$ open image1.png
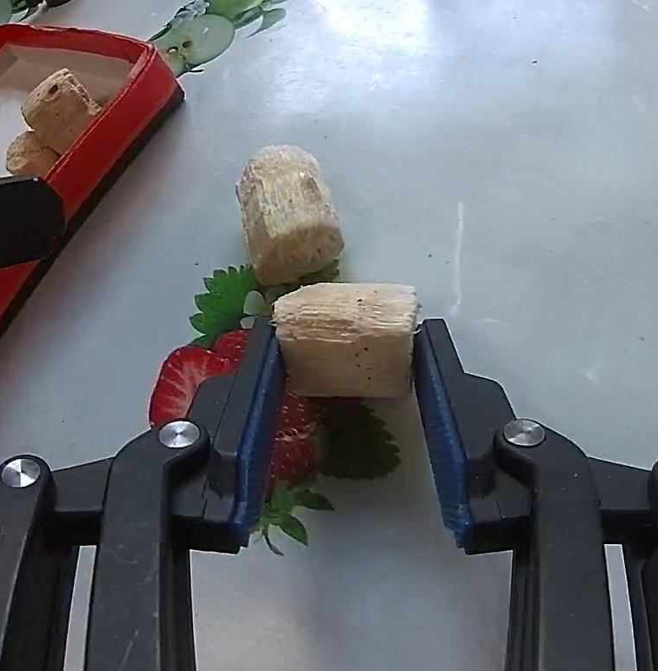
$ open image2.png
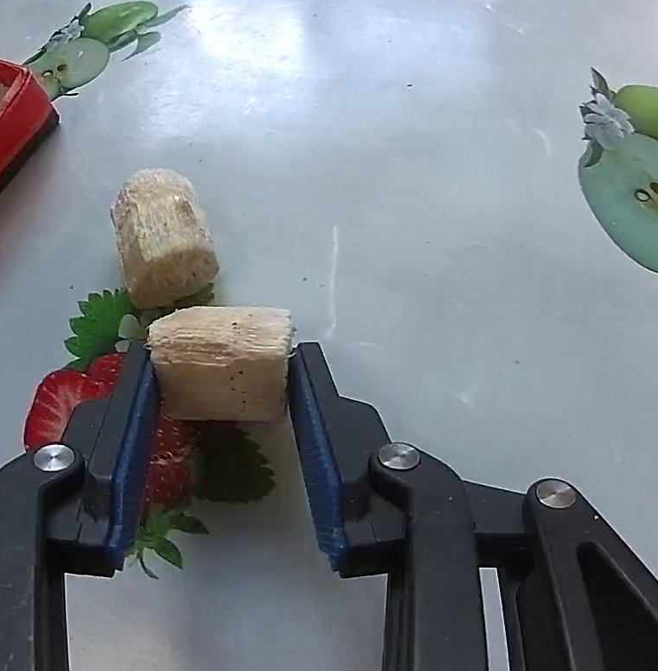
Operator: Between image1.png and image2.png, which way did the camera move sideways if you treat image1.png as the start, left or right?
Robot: Right.
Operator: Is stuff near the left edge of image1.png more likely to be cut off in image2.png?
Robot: Yes.
